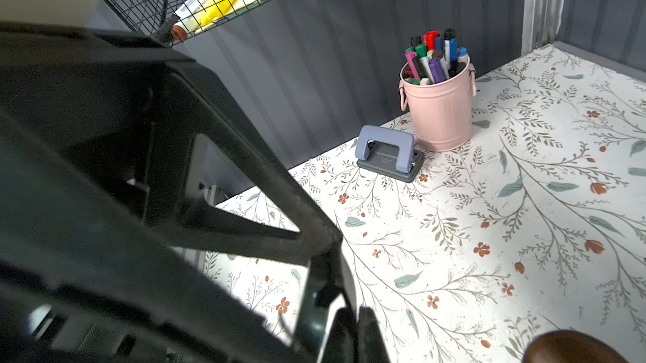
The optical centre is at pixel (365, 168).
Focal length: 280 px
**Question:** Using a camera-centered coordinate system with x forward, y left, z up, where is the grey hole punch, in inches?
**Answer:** (17.9, -1.9, 0.5)

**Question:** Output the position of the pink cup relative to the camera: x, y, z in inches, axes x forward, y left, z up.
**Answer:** (15.1, -4.3, 3.1)

